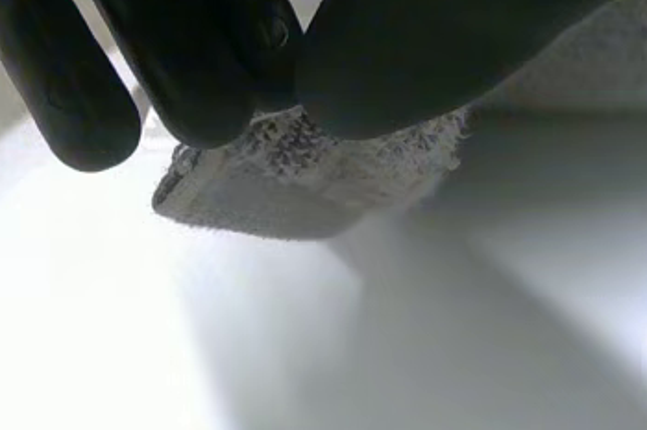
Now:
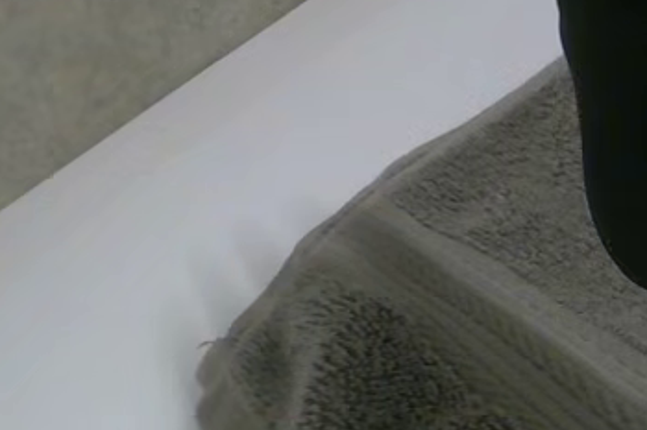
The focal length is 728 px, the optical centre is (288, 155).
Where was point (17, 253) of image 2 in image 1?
[12, 174]
